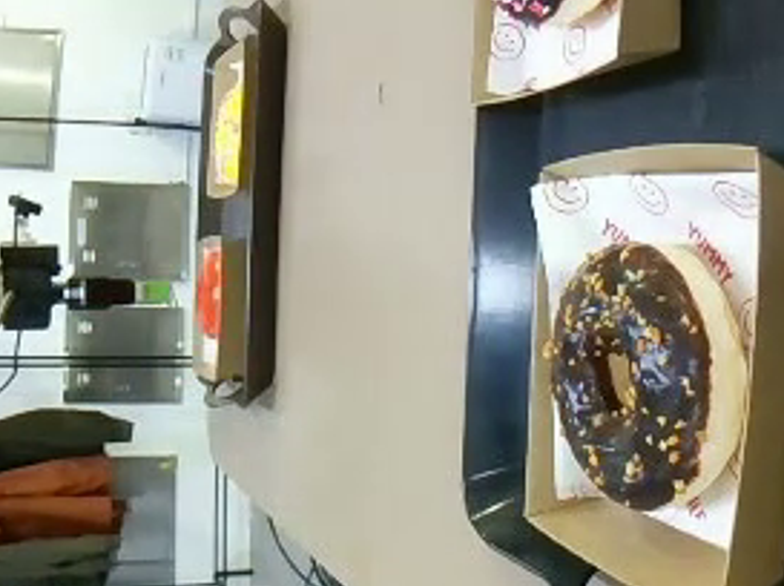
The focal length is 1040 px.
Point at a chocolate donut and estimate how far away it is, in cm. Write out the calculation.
Pixel: (650, 377)
Edges: (617, 249), (680, 500)
Apparent size = √((680 - 617)² + (500 - 249)²) = 259 px
Actual size ≈ 8.9 cm
Depth = focal length · actual size / apparent size = 1040 · 8.9 / 259 = 35.7 cm
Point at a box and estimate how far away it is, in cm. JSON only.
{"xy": [696, 578], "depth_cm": 33.4}
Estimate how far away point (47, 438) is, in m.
4.134
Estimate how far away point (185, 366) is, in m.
4.434
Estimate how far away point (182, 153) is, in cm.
427.6
